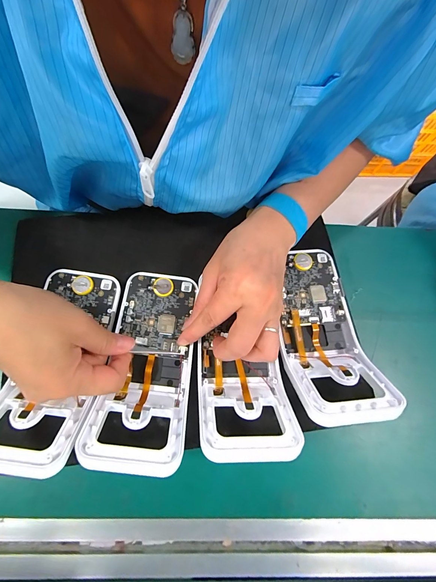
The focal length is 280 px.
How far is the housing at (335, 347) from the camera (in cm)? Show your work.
Edges: (290, 251), (378, 422)
Real size ≈ 18.8 cm
Apparent size = √((378 − 290)² + (422 − 251)²) = 192 px
Depth = focal length × real size / apparent size = 280 × 18.8 / 192 = 27.4 cm
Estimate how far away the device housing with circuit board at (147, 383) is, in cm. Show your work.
Edges: (148, 272), (126, 474)
Real size ≈ 18.4 cm
Apparent size = √((148 − 126)² + (474 − 272)²) = 203 px
Depth = focal length × real size / apparent size = 280 × 18.4 / 203 = 25.4 cm
